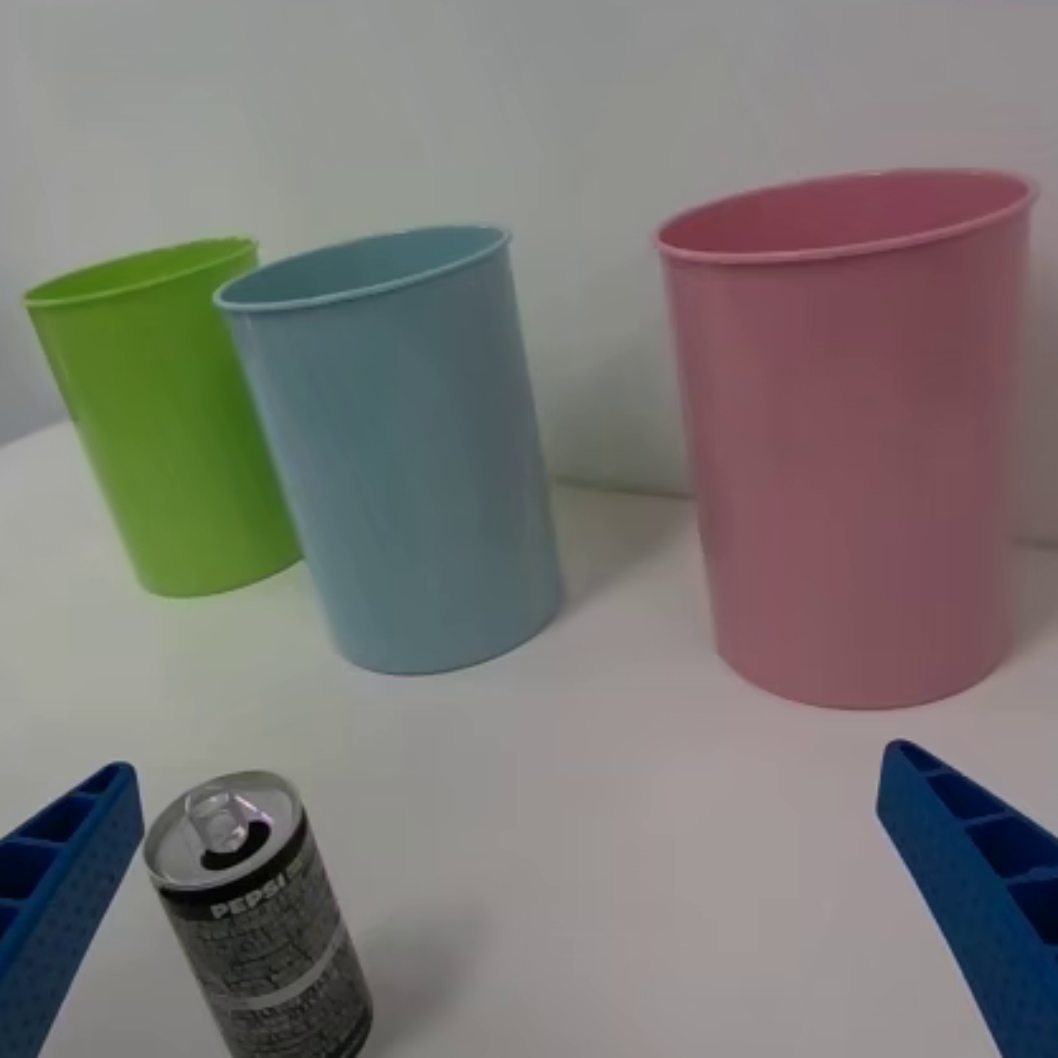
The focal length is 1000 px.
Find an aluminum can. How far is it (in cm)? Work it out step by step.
Position in the image: (262, 937)
Edges: (189, 964), (337, 905)
Apparent size = √((337 - 189)² + (964 - 905)²) = 159 px
True size ≈ 5.1 cm
Distance = focal length · true size / apparent size = 1000 · 5.1 / 159 = 32.1 cm
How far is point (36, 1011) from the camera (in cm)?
10.8
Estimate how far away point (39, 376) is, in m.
1.201
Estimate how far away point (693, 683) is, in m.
0.522
